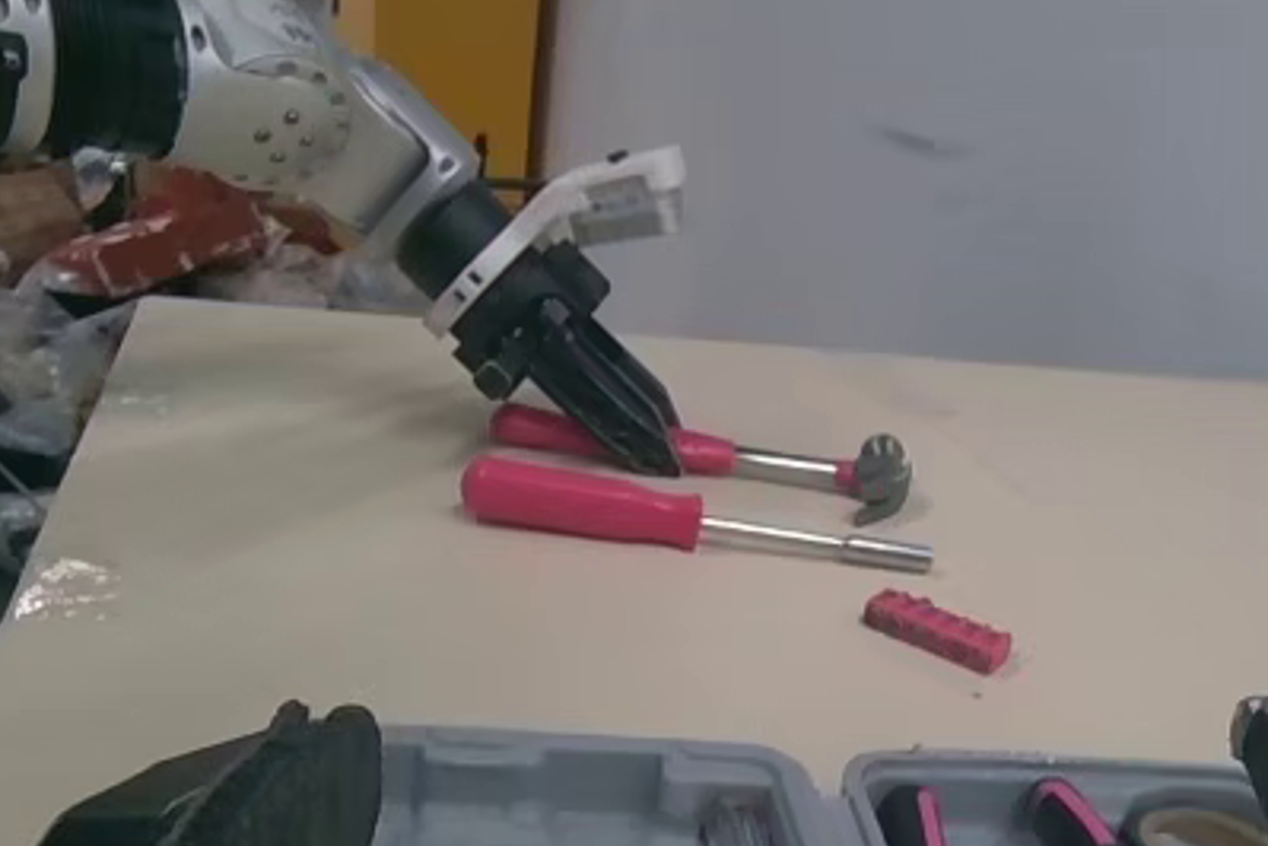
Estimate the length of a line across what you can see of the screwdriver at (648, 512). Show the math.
True size ≈ 17.4 cm
Edge pixels: (461, 485), (933, 555)
Apparent size = √((933 − 461)² + (555 − 485)²) = 477 px
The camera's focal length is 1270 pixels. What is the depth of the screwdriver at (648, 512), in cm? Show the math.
Distance from the camera = focal length × true size ÷ apparent size = 1270 × 17.4 ÷ 477 = 46.3 cm
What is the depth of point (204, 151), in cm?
44.3
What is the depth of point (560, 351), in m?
0.485
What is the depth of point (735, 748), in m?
0.299
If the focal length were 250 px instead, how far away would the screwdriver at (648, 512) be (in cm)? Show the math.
Distance from the camera = focal length × true size ÷ apparent size = 250 × 17.4 ÷ 477 = 9.1 cm
